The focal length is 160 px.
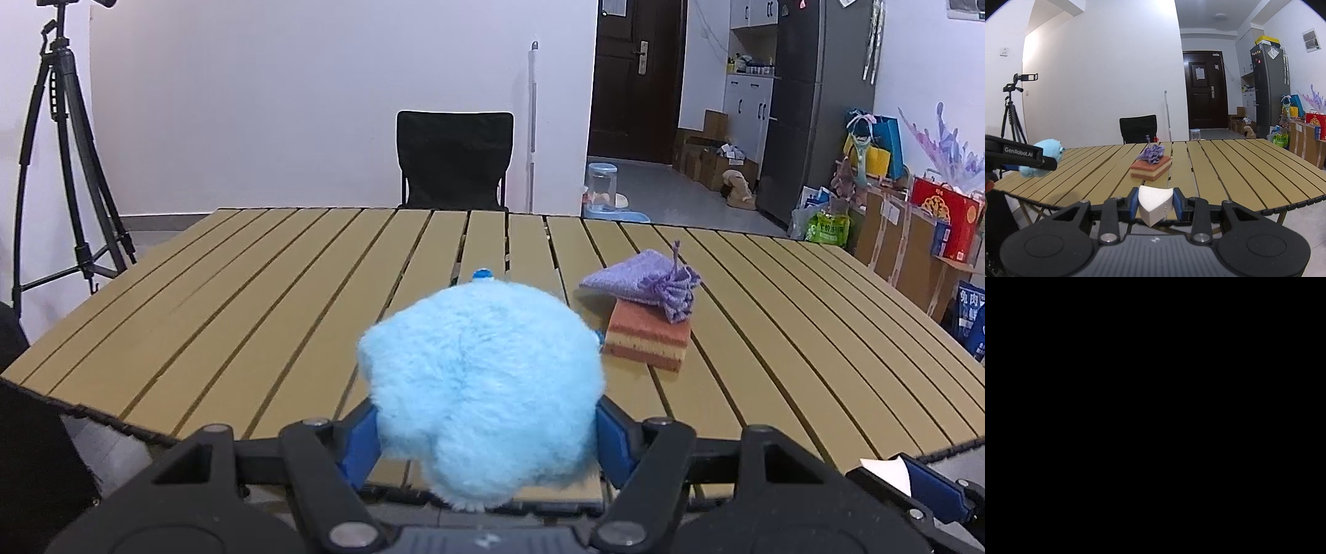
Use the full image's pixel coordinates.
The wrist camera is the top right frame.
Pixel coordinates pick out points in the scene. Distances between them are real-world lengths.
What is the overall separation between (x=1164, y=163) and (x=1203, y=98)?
3972 mm

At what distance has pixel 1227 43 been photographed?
129.89 inches

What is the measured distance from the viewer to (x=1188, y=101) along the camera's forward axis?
3.956 meters

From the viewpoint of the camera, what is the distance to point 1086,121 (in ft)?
6.658

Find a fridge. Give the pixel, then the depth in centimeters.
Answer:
(1268, 90), 200.9 centimeters

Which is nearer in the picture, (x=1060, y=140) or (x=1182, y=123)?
(x=1182, y=123)

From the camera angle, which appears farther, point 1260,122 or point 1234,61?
point 1234,61

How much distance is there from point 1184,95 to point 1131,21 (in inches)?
50.39

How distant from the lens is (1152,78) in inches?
70.14

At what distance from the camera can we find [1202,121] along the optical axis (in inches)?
159.82

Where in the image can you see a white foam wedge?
(1154,203)

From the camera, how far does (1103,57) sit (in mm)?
1749

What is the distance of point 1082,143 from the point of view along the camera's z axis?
212.7 centimetres

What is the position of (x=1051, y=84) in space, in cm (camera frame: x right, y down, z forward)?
(-167.5, -110.2, 193.2)

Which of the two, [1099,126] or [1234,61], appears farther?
[1234,61]

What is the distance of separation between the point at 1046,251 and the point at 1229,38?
4.937m

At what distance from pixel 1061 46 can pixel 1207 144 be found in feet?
8.646

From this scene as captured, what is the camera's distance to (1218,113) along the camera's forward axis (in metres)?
3.942

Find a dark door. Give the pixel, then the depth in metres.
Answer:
[1207, 90], 3.813 metres

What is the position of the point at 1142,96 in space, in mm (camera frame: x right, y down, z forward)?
(-182, -706, 1859)

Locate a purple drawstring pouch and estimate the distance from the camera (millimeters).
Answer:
(1152, 154), 381 millimeters
